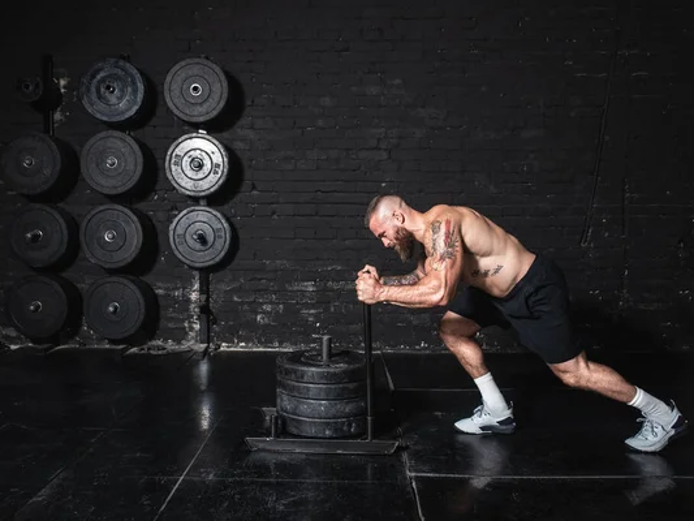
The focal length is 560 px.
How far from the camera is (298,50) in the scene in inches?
176

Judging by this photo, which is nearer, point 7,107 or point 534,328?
point 534,328

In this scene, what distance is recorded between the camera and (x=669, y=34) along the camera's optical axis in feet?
14.3

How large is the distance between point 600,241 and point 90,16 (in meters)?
4.45

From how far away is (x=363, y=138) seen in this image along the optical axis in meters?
4.48

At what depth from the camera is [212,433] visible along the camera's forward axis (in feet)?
9.18

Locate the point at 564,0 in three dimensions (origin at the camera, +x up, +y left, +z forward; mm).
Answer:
(2026, -1696, 4361)

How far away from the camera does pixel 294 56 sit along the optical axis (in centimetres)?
446

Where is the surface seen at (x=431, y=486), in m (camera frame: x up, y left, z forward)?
(-0.90, -0.34, 2.23)

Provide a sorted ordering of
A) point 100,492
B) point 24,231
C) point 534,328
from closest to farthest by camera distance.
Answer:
point 100,492 < point 534,328 < point 24,231

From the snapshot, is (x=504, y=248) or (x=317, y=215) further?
(x=317, y=215)

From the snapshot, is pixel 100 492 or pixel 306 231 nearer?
pixel 100 492

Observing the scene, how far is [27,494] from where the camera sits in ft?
7.08

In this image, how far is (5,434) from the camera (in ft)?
9.05

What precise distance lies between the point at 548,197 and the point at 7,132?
439cm

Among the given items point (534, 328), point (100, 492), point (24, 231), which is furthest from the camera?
point (24, 231)

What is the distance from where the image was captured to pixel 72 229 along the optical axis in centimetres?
444

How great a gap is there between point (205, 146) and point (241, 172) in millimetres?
377

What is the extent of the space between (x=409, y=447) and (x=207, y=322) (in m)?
2.44

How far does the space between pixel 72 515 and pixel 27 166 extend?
10.4 feet

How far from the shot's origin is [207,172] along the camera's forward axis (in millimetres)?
4260

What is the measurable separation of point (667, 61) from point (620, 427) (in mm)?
3046

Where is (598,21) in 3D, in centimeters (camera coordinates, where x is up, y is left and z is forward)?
(186, -196, 436)
